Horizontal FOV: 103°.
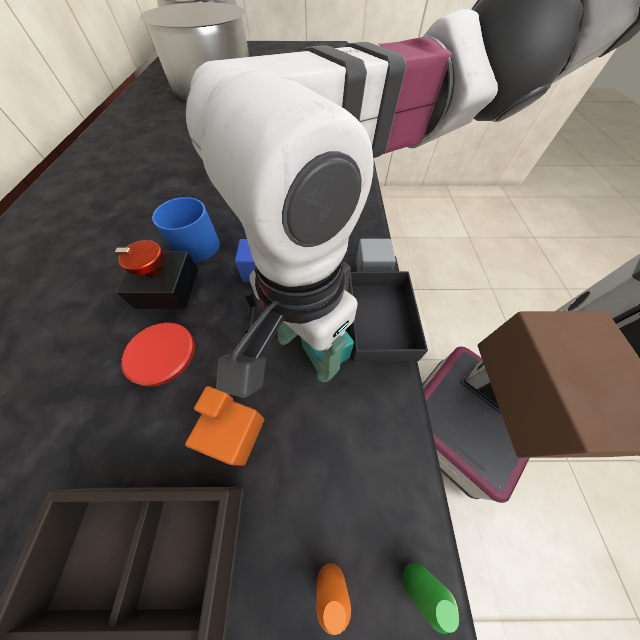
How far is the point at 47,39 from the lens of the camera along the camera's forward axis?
60.1 cm

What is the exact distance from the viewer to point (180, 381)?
333mm

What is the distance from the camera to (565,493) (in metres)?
1.001

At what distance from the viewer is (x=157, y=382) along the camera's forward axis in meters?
0.323

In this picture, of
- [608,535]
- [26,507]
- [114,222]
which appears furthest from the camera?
[608,535]

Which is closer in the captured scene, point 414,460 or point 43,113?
point 414,460

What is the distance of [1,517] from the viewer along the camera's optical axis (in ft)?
0.852

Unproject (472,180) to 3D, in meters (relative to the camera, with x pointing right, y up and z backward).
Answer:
(1.214, 1.111, -2.020)

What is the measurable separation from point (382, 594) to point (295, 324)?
10.27 inches

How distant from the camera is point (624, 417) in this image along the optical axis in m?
0.223

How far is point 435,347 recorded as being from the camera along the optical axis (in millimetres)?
1323

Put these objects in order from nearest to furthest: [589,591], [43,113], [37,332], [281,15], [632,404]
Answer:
[632,404]
[37,332]
[43,113]
[589,591]
[281,15]

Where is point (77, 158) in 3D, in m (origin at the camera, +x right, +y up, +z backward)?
(-0.585, 0.389, -0.612)

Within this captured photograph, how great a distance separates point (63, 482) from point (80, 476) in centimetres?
1.7

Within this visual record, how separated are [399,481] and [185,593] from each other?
0.221 metres

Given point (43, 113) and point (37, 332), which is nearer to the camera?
point (37, 332)

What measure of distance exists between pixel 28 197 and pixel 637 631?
2078 millimetres

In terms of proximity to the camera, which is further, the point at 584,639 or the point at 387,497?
the point at 584,639

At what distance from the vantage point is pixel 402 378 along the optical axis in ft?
1.101

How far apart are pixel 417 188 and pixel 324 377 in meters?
2.221

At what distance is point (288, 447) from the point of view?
29.3 centimetres

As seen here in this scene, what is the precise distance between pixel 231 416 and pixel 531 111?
2.464 meters

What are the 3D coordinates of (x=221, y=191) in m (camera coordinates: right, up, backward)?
(-0.049, 0.064, -0.127)
